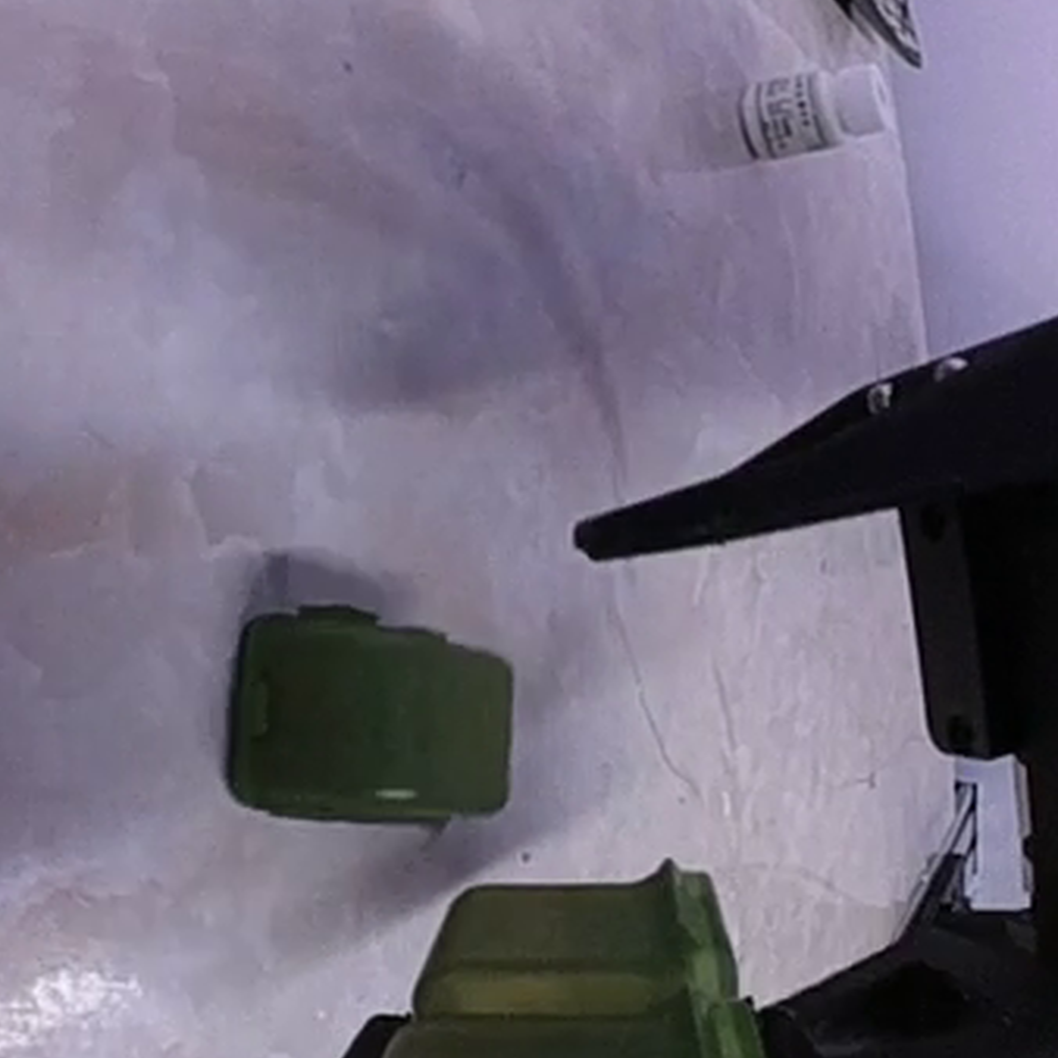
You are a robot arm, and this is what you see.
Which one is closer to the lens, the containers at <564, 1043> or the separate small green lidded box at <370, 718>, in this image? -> The containers
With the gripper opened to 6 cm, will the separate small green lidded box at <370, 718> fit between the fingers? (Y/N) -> Y
